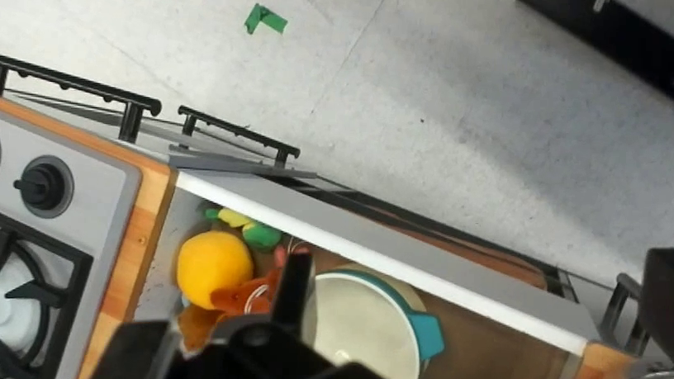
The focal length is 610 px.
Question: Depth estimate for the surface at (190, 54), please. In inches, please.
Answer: 46.0 inches.

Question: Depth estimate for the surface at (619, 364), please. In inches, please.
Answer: 14.6 inches.

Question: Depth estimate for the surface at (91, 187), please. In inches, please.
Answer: 19.4 inches.

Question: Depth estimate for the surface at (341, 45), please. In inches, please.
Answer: 42.1 inches.

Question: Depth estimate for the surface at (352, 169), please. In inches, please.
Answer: 41.9 inches.

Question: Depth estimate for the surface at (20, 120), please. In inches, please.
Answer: 20.7 inches.

